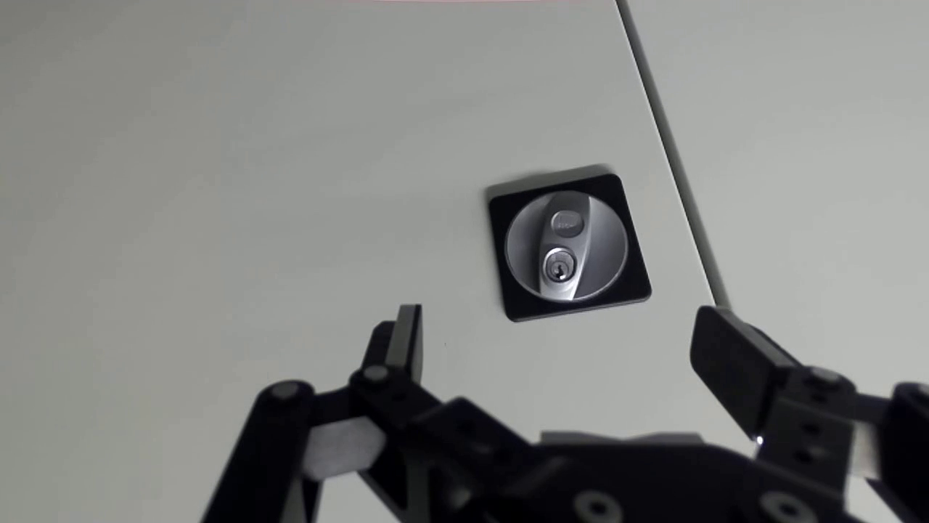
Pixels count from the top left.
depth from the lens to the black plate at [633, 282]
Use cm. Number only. 30
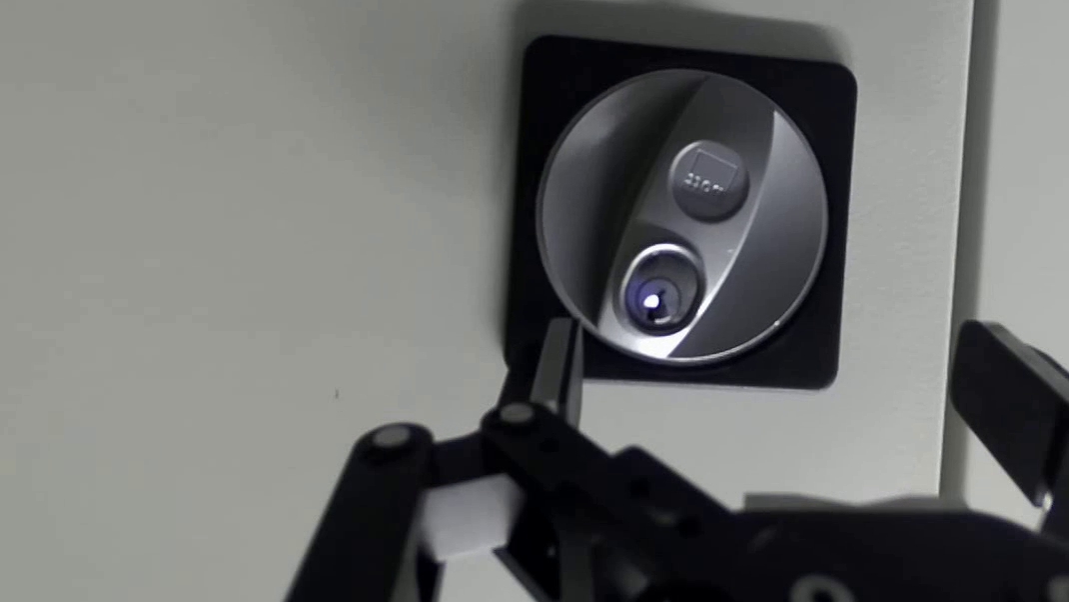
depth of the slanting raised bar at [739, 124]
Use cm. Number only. 17
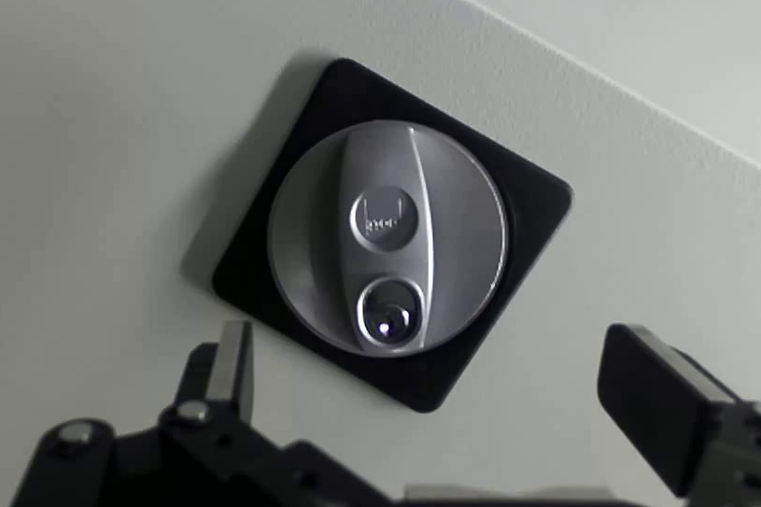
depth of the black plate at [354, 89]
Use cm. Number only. 22
